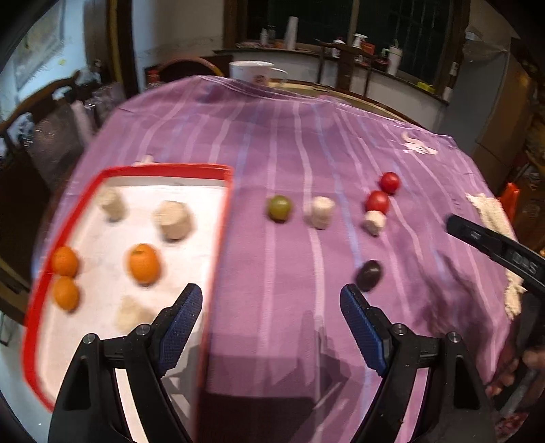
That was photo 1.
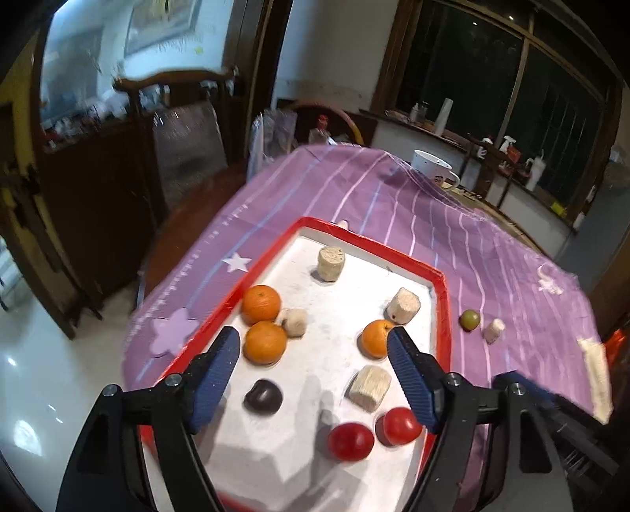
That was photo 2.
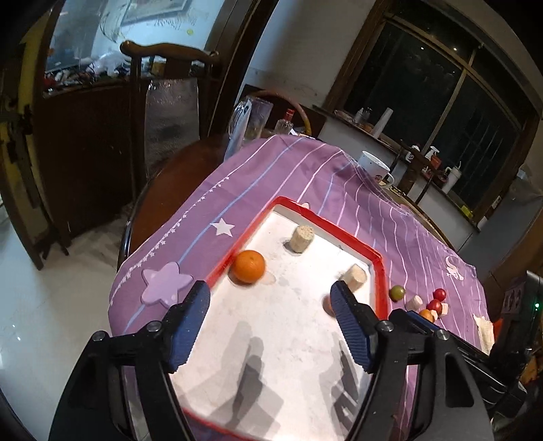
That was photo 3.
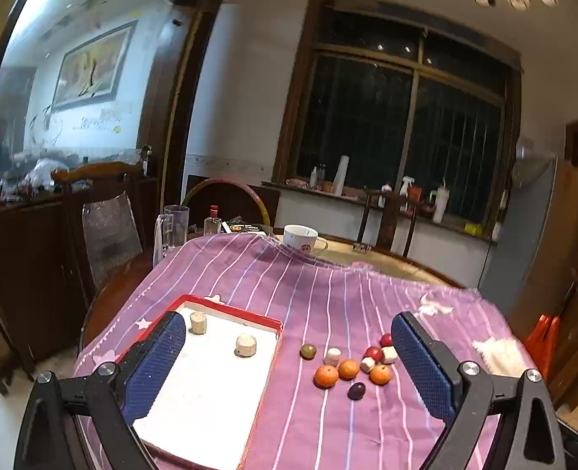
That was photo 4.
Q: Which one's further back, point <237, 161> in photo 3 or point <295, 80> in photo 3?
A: Looks like point <295, 80> in photo 3.
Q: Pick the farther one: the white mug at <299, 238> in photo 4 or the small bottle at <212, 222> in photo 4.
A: The small bottle, it's more distant.
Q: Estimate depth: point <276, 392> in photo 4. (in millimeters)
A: I'd estimate 314 mm.
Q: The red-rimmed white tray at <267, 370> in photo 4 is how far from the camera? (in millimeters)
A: 353 mm, roughly.
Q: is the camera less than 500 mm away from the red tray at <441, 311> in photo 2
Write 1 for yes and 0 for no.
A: 1
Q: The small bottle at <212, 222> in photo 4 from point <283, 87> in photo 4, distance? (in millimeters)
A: My estimate is 1357 mm.
